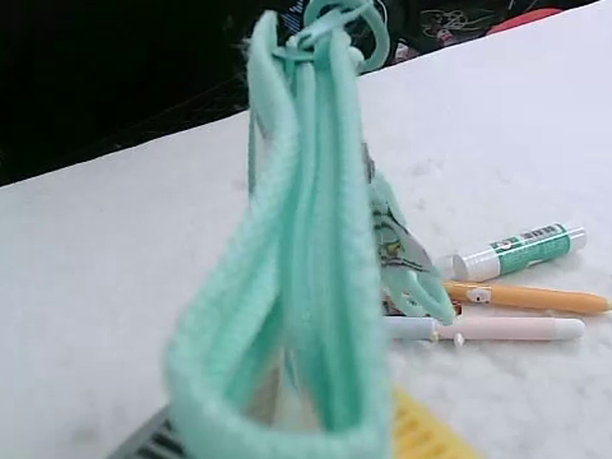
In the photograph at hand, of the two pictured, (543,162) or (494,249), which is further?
(543,162)

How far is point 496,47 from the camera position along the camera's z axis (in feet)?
1.855

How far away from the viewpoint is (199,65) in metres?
0.740

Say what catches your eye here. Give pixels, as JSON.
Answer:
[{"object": "pouch", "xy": [301, 283]}]

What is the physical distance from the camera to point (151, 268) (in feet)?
1.269

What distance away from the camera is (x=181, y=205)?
43.5 centimetres

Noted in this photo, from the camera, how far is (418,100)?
0.508 metres

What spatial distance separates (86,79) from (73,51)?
0.037 meters

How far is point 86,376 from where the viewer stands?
32.5 centimetres

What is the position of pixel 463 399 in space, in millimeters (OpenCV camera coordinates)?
(79, 86, 286)

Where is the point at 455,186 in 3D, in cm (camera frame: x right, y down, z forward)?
(10.8, -3.1, 41.4)

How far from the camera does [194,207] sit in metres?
0.431

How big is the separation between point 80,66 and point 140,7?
0.101 metres

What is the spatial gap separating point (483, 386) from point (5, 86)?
0.645 meters

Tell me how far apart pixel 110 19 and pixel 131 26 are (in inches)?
1.00

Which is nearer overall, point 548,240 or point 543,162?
point 548,240

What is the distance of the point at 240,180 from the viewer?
449mm
